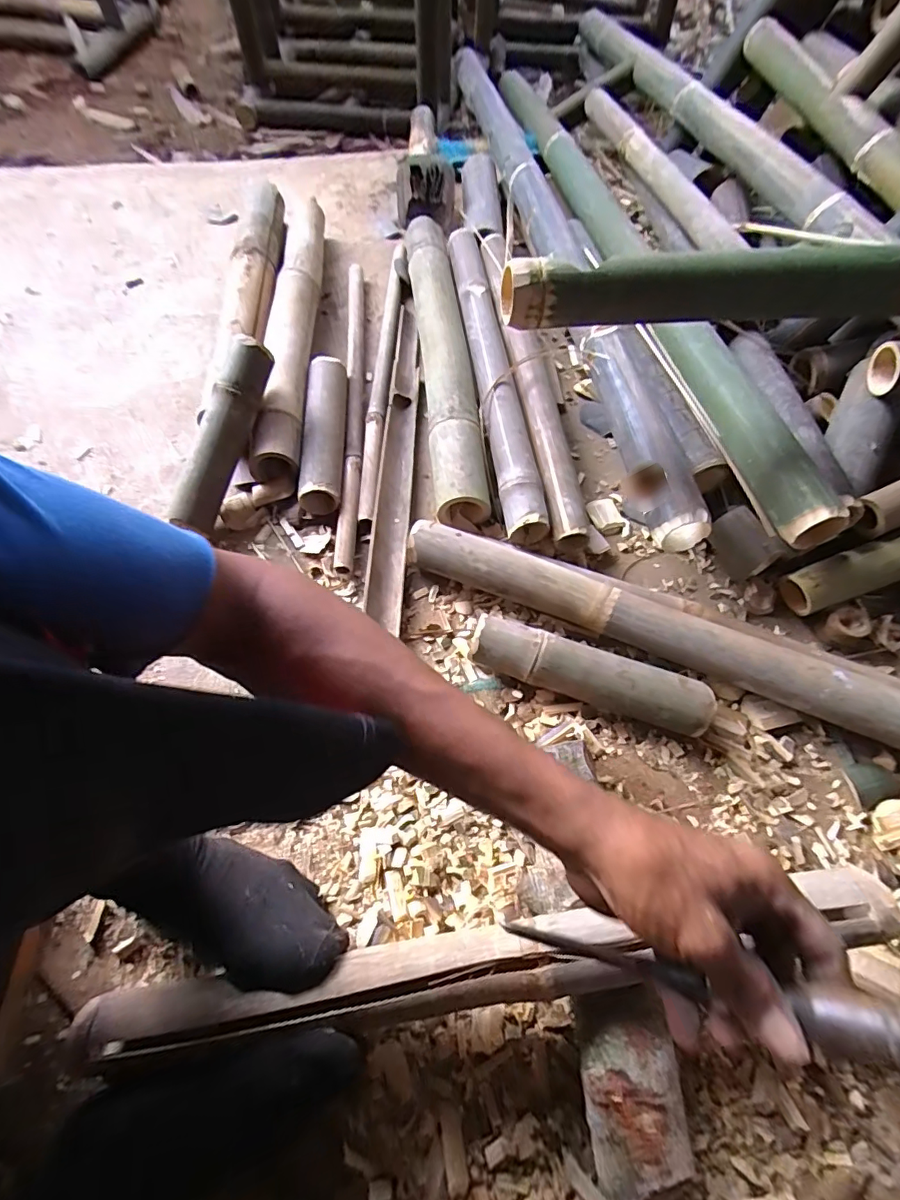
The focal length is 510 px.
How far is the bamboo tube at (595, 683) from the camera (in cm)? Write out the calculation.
Endpoints: (472, 639), (716, 717)
Physical span ~ 28.7 cm
Span in pixels = sqrt((716 - 472)**2 + (717 - 639)**2) = 256 px
Distance = focal length * physical span / span in pixels = 510 * 28.7 / 256 = 57.2 cm
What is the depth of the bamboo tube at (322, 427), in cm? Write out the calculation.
Endpoints: (331, 356), (317, 518)
Physical span ~ 23.7 cm
Span in pixels = sqrt((331 - 317)**2 + (518 - 356)**2) = 163 px
Distance = focal length * physical span / span in pixels = 510 * 23.7 / 163 = 74.2 cm
